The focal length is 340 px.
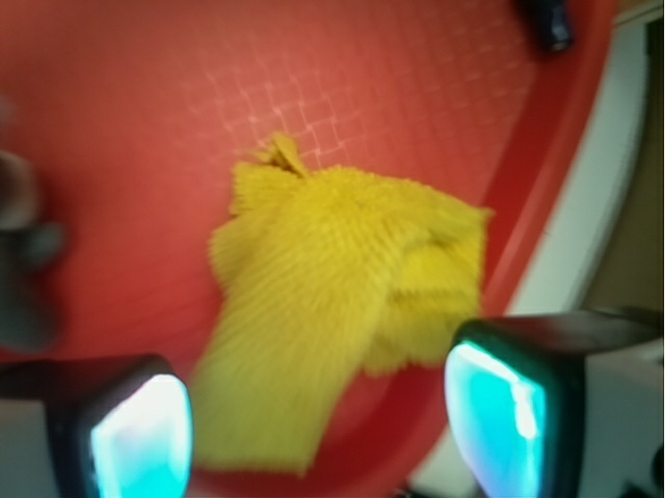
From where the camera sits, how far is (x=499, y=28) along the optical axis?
131 mm

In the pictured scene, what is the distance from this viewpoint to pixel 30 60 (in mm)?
108

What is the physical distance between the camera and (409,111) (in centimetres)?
13.1

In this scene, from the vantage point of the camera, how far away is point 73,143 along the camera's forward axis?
4.51 inches

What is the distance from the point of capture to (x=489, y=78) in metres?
0.133

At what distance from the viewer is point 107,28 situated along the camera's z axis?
112 mm

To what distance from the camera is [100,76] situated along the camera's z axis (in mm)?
114

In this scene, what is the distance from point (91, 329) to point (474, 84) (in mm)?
175

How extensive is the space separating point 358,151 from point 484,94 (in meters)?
0.058

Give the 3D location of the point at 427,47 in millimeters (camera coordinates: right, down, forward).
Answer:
(43, -81, 129)

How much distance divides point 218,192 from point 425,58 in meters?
0.095

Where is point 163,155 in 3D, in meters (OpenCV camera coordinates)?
(-0.055, -0.036, 0.121)

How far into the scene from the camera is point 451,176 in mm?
136

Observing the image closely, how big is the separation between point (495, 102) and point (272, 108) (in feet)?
0.295

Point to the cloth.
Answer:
[342, 301]
